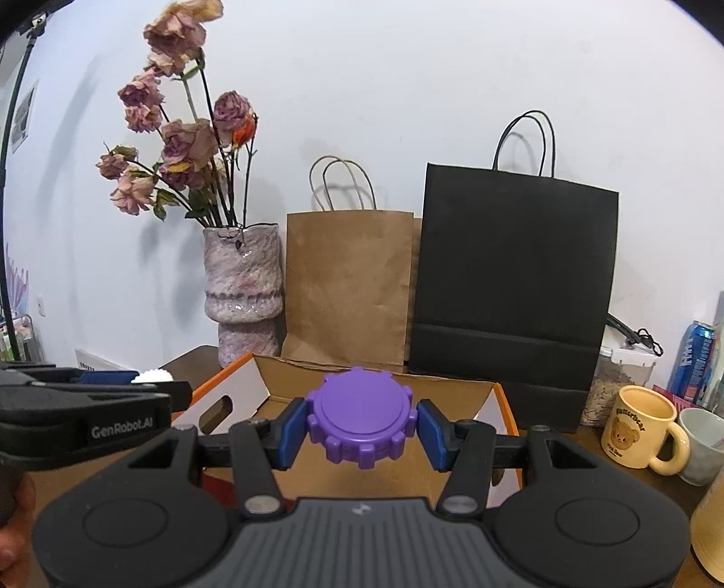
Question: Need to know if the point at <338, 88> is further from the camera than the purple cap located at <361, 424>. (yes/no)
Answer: Yes.

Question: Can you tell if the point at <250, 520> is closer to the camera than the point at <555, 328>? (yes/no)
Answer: Yes.

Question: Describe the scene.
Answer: A black gripper with blue fingertips holds a round purple object with a notched edge in front of an open cardboard box. Behind it are a vase of dried-looking flowers, a brown paper bag and a black bag against a white wall. To the right are mugs and a container, and part of a hand and another black device show at the left.

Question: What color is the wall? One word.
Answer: White

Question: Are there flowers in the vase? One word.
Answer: Yes

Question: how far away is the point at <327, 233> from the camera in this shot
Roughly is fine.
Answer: Estimated at 49 cm.

